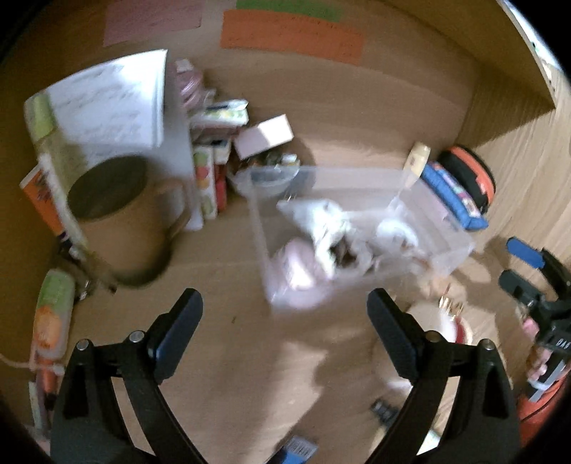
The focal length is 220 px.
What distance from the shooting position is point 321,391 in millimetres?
155

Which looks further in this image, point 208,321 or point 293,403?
point 208,321

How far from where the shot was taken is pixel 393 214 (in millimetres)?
336

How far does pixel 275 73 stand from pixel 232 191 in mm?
190

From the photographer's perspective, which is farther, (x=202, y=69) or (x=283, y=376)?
(x=202, y=69)

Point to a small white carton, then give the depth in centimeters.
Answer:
(264,136), 25.3 centimeters

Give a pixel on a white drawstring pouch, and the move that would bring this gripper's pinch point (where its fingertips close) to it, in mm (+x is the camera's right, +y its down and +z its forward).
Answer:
(321,221), offset (33, -43, 67)

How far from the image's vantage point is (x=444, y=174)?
0.350 meters

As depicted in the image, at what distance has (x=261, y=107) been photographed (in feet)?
0.944

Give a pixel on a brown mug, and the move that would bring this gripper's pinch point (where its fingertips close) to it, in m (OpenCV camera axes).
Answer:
[118,214], offset (-0.127, -0.047, 0.001)

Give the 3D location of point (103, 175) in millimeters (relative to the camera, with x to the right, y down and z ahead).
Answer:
(-170, -52, 148)

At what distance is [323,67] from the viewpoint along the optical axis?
0.255 metres

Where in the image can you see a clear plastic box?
(450,246)

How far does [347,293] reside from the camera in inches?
6.98

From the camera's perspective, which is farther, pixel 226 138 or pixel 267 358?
pixel 226 138

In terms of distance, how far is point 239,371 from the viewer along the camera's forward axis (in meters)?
0.160

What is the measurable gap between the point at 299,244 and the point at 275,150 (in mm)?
163

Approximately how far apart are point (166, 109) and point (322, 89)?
23.8 centimetres

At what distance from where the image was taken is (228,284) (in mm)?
222

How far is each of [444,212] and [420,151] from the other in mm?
178

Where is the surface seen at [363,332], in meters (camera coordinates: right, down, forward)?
(0.080, 0.105, 0.199)
